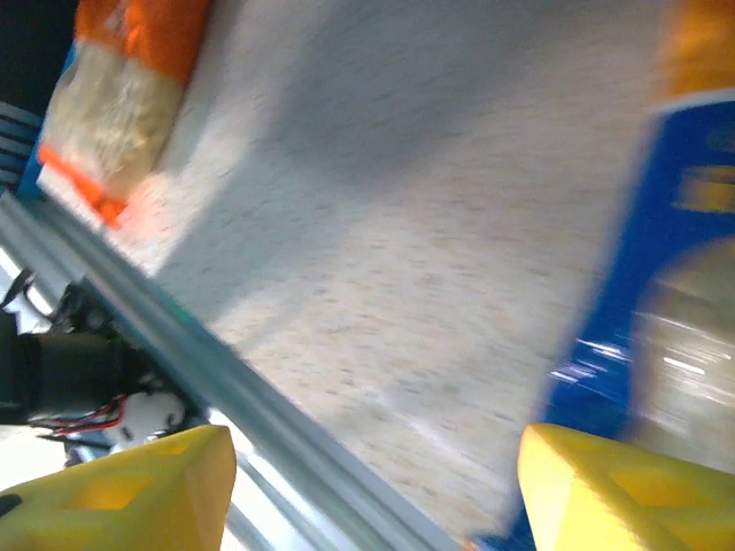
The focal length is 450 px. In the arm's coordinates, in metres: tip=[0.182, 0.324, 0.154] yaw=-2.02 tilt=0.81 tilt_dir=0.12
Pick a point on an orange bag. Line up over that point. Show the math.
Orange bag: pixel (113, 108)
Going straight down, the gripper lands at: (520, 401)
Offset right in the image ≈ -0.296 m
Offset up in the image ≈ 0.224 m
Image right, in the arm's axes = (cos(yaw), sin(yaw)) = (cos(-2.02), sin(-2.02)) = (-0.434, -0.901)
Image up, in the arm's axes = (-sin(yaw), cos(yaw)) = (0.901, -0.434)
Move = offset right · image right + offset up · image up = -0.296 · (-0.434, -0.901) + 0.224 · (0.901, -0.434) = (0.330, 0.169) m
New position = tip + move = (0.182, 0.324) + (0.330, 0.169) = (0.512, 0.493) m
Distance to move = √(0.330² + 0.169²) = 0.371 m
Lined up before the move (within 0.02 m)? 0.371 ≥ 0.02, so no
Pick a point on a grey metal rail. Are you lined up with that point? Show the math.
Grey metal rail: pixel (333, 499)
Going straight down, the gripper lands at: (520, 401)
Offset right in the image ≈ -0.108 m
Offset up in the image ≈ -0.057 m
Image right, in the arm's axes = (cos(yaw), sin(yaw)) = (cos(-2.02), sin(-2.02)) = (-0.434, -0.901)
Image up, in the arm's axes = (-sin(yaw), cos(yaw)) = (0.901, -0.434)
Move = offset right · image right + offset up · image up = -0.108 · (-0.434, -0.901) + (-0.057) · (0.901, -0.434) = (-0.004, 0.122) m
New position = tip + move = (0.182, 0.324) + (-0.004, 0.122) = (0.178, 0.446) m
Distance to move = √((-0.004)² + 0.122²) = 0.122 m
Lined up (within 0.02 m)? 0.122 ≥ 0.02, so no
